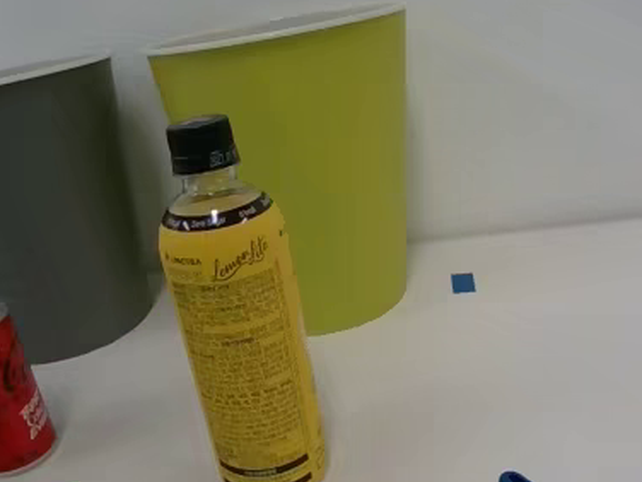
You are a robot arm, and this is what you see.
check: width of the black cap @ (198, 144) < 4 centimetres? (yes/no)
Yes
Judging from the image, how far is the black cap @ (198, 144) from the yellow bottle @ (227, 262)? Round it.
Approximately 5 centimetres
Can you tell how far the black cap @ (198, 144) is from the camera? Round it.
Approximately 30 centimetres
